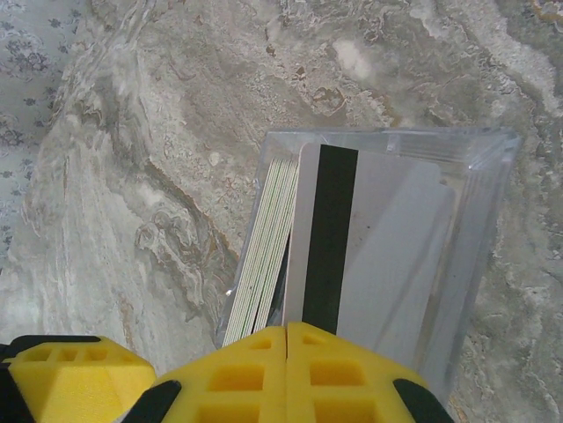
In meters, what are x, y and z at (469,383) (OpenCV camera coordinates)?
(0.074, 0.068, 0.135)

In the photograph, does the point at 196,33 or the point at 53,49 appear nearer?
the point at 196,33

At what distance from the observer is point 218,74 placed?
0.844 ft

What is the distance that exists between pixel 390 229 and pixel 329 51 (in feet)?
0.45

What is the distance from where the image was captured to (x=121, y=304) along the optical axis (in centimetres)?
29.6

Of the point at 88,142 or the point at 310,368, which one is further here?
the point at 88,142

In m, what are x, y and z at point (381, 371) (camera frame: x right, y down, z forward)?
(0.019, 0.031, 0.066)

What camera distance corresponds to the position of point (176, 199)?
26.8cm

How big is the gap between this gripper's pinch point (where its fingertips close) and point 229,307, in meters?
0.13

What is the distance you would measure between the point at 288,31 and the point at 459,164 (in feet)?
0.47

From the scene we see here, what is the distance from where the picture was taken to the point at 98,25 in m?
0.41

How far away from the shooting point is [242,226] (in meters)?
0.22

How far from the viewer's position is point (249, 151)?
22.7 cm

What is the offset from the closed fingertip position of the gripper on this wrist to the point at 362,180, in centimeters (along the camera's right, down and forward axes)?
(2.1, -4.4, 0.2)

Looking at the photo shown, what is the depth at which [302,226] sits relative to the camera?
9.3 cm

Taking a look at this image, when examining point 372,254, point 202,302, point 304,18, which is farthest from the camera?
point 202,302

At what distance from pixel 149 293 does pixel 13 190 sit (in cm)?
41.1

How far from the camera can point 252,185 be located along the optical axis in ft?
0.73

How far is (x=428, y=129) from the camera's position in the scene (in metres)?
0.16

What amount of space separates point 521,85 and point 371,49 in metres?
0.07

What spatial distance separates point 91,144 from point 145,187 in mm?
133

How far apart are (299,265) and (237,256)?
0.434 feet

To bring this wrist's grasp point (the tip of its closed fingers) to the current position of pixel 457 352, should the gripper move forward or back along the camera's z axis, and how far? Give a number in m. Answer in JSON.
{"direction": "forward", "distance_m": 0.046}

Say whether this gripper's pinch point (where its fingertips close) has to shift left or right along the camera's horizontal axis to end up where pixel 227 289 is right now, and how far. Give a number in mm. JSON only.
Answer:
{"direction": "left", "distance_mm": 37}

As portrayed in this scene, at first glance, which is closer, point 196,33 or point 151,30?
point 196,33

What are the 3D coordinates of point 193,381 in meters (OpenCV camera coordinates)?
(-0.017, 0.032, 0.065)

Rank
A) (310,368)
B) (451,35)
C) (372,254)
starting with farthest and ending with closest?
(451,35) > (372,254) > (310,368)
